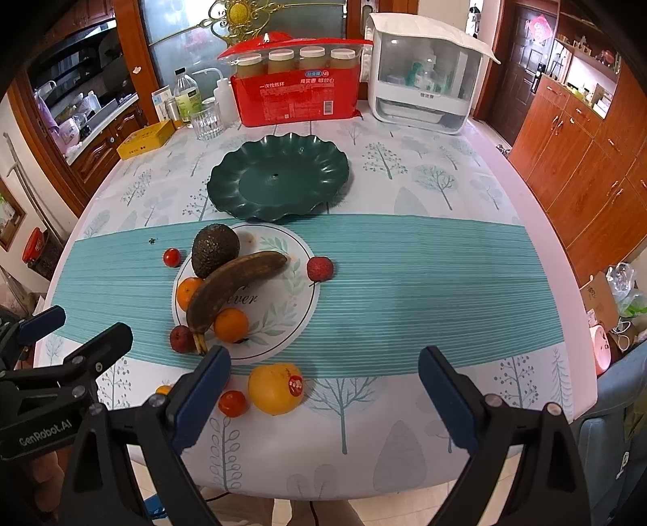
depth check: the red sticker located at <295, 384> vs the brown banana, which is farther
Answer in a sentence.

Looking at the red sticker located at <295, 384> and the brown banana, the one further back is the brown banana.

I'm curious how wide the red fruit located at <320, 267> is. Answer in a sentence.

To fit around the red fruit located at <320, 267>, the fingers should spread 1.2 inches.

